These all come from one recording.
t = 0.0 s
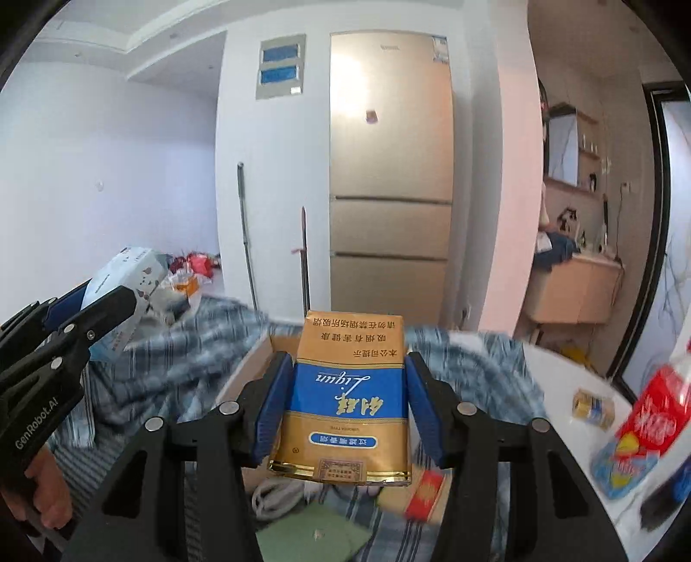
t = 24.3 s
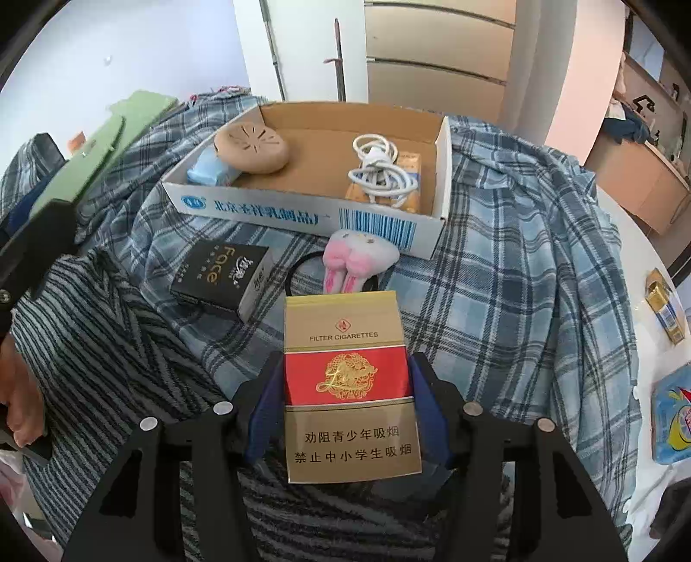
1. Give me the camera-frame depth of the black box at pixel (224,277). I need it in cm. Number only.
15.2
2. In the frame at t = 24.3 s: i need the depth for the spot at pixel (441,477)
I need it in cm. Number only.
9.6
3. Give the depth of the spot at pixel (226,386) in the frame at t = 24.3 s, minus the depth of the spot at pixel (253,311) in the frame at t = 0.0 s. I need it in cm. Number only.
-42.9
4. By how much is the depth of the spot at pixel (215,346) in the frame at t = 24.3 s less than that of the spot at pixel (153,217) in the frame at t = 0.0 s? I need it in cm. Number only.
216.0
